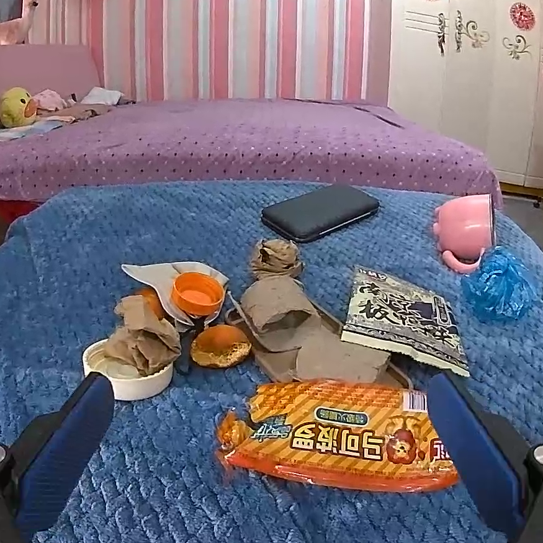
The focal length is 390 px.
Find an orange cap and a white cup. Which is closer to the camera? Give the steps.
Orange cap: at (195, 293), depth: about 29.4 cm
White cup: at (129, 376), depth: about 23.3 cm
Comparison: 23.3 < 29.4
Closer to the camera: white cup
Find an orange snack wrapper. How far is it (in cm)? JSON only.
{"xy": [340, 445], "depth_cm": 19.2}
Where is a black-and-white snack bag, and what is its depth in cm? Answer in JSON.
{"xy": [402, 321], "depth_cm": 26.5}
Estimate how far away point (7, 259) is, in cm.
37.2
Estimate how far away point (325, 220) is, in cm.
45.8
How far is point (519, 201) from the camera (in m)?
2.343
